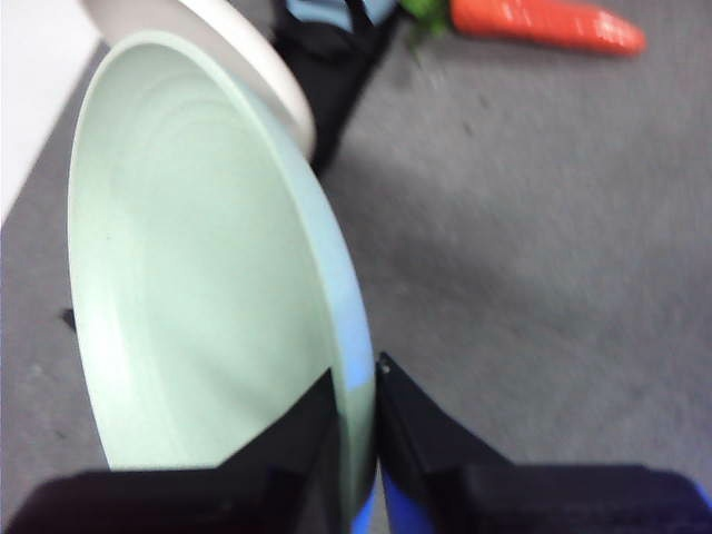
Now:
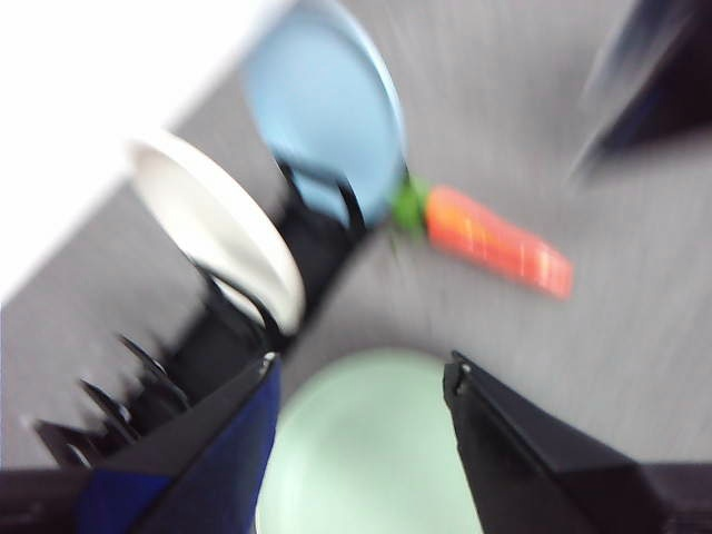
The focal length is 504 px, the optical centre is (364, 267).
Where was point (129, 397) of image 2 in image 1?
hidden
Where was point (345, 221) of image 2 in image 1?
[346, 24]
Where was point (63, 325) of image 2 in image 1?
hidden
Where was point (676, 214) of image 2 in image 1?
out of view
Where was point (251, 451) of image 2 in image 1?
on the gripper
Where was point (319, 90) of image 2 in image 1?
out of view
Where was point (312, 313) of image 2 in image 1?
[331, 146]
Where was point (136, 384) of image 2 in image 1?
hidden
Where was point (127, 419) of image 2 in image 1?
hidden
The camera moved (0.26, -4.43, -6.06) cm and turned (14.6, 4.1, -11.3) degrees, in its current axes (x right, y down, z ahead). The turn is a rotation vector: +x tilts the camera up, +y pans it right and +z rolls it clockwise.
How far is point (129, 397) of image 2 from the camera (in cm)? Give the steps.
Same point in image 1: hidden, so can't triangulate
Estimated depth ~ 53.3 cm
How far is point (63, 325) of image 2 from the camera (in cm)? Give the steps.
Same point in image 1: hidden, so can't triangulate
Estimated depth ~ 63.0 cm
